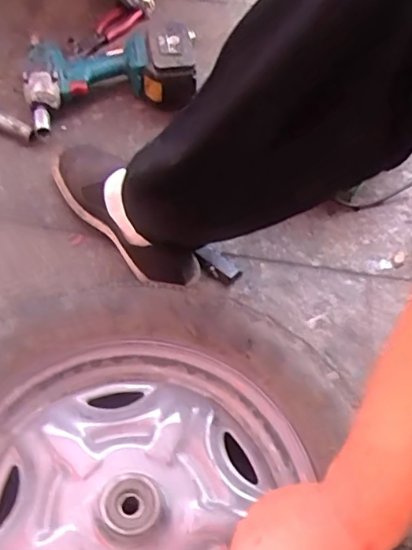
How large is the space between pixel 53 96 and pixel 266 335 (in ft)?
1.712

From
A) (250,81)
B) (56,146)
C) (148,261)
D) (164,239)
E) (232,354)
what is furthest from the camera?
(56,146)

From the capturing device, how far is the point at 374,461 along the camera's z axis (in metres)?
0.327

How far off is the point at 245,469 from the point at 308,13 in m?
0.376

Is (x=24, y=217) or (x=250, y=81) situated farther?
(x=24, y=217)

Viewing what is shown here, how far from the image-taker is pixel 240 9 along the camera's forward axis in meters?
1.144

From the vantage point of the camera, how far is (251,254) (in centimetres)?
73.4

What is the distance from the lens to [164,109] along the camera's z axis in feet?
2.900

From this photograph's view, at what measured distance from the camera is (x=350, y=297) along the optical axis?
70.6 centimetres

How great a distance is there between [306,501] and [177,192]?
30.5 centimetres

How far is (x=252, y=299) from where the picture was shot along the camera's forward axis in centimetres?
69.5

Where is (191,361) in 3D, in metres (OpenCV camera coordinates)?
(-0.015, 0.088, 0.541)

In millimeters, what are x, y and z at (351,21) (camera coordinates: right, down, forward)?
(89, -155, 360)

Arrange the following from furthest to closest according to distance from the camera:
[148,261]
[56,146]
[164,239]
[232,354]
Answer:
[56,146] > [148,261] > [164,239] > [232,354]

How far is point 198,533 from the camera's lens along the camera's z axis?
17.76 inches

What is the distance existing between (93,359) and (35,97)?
0.478 metres

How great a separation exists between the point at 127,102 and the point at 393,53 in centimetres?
62.7

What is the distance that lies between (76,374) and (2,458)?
0.105 meters

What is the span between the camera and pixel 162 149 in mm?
569

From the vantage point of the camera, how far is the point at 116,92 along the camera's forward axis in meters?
0.906

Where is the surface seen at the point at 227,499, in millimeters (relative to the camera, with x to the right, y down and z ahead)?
(19, 202, 472)

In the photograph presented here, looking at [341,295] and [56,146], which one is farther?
[56,146]

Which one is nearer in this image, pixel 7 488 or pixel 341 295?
pixel 7 488
